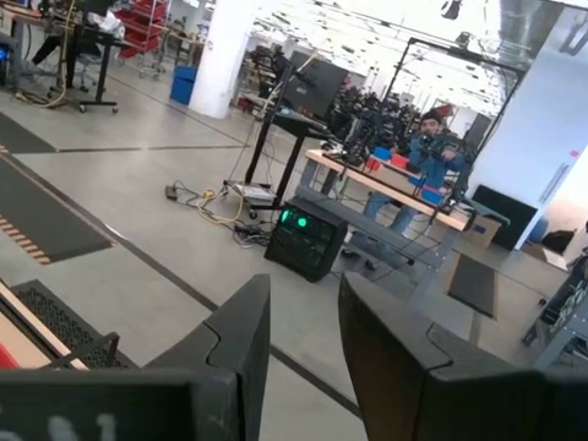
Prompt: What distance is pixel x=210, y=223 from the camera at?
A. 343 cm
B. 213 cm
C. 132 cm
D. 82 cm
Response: A. 343 cm

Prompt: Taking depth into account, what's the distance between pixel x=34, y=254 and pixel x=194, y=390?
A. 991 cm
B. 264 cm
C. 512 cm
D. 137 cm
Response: B. 264 cm

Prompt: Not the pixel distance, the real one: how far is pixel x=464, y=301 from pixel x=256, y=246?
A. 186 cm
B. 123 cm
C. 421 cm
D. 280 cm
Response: A. 186 cm

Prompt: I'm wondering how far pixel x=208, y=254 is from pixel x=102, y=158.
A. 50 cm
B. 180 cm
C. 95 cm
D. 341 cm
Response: B. 180 cm

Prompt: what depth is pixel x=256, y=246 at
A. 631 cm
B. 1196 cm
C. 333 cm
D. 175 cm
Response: C. 333 cm

